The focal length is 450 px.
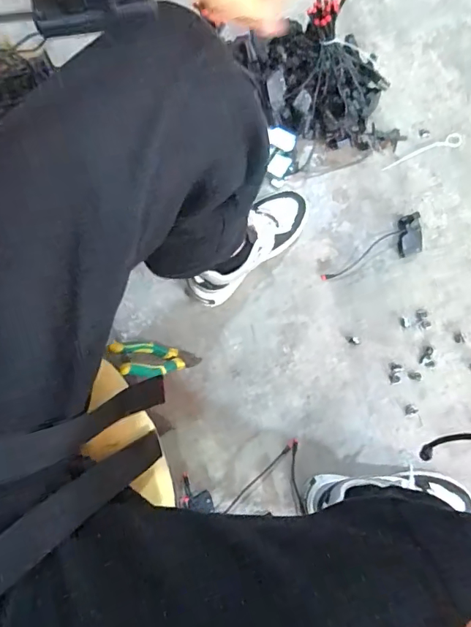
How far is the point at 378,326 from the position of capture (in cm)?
84.9

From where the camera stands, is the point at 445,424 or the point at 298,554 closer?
the point at 298,554

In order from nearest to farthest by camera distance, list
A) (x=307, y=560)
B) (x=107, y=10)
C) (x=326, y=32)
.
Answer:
(x=107, y=10), (x=307, y=560), (x=326, y=32)

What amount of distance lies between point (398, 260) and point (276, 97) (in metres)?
0.391

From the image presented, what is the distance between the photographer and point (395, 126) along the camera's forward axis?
0.925 metres

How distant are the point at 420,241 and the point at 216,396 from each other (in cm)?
48.1

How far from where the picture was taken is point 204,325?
2.740 ft

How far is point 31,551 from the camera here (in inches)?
12.73

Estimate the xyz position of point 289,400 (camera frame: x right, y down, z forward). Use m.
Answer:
(0.096, 0.156, 0.807)

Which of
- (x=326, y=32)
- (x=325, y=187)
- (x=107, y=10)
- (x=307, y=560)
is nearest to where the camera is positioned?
(x=107, y=10)

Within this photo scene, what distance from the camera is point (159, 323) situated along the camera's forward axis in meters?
0.837

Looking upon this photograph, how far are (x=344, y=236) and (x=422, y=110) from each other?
0.329 meters

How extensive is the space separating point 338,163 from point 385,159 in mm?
94

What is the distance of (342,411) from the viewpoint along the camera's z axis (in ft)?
2.631

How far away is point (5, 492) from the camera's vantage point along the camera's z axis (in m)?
0.328

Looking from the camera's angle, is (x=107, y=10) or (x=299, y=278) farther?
(x=299, y=278)

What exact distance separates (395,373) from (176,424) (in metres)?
0.401

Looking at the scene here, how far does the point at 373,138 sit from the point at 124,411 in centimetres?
76.1

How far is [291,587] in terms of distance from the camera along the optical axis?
12.33 inches

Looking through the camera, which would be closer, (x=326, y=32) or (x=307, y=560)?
(x=307, y=560)

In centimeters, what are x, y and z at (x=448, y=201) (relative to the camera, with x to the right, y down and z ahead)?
(42.0, -22.1, 89.3)

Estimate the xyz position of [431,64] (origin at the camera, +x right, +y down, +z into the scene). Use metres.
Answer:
(0.416, -0.530, 0.965)

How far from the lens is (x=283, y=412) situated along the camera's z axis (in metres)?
0.802
